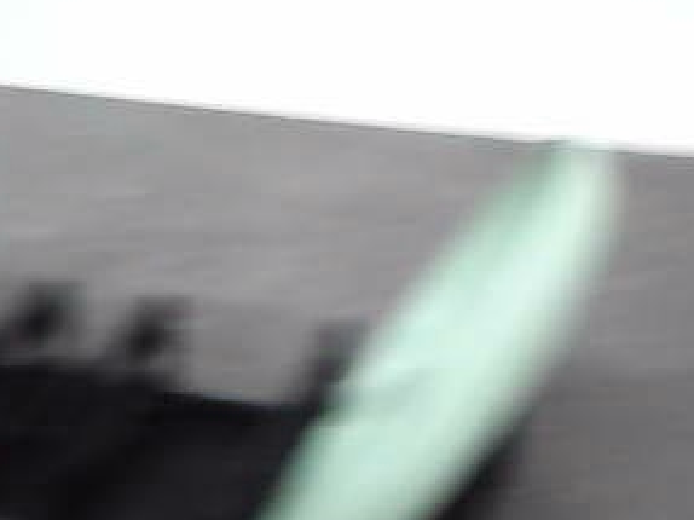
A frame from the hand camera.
Give an estimate of the distance between the surface at <49, 194> and the surface at <238, 35>. Give it in cm.
Answer:
19.6 cm.
Quick check: how far is the surface at <279, 269> from the surface at <453, 189>, in cm?
Answer:
14.8 cm.
From the camera, how far is the surface at <279, 269>, in cm?
Answer:
65.0 cm.
Distance of the surface at <102, 97> from the lens, in cm?
Answer:
89.4 cm.
I'm checking: the surface at <453, 189> further than 56 cm from the camera?
Answer:
Yes.
Between the surface at <588, 110> and the surface at <518, 446>, which is at greater depth?
Answer:
The surface at <588, 110>.
In three-dimensional space, how far apart are the surface at <518, 446> and the surface at <588, 110>, in cm?
Answer:
34.2 cm.
